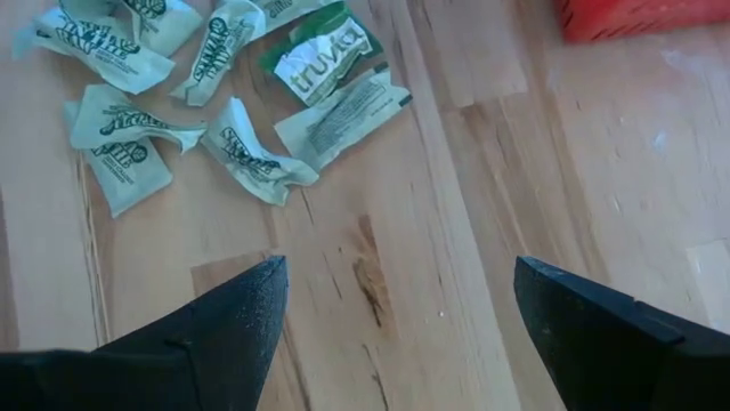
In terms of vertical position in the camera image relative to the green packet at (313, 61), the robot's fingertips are further down.
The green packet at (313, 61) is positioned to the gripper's left.
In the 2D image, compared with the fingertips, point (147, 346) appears lower.
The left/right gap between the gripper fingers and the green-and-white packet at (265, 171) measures 5.9 centimetres to the left.
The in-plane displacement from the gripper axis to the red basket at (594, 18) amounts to 8.3 centimetres to the right and 7.5 centimetres up.
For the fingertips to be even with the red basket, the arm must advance 7.5 centimetres.
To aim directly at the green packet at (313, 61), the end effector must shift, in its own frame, up.
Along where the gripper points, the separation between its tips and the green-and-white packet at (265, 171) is 7.0 centimetres.
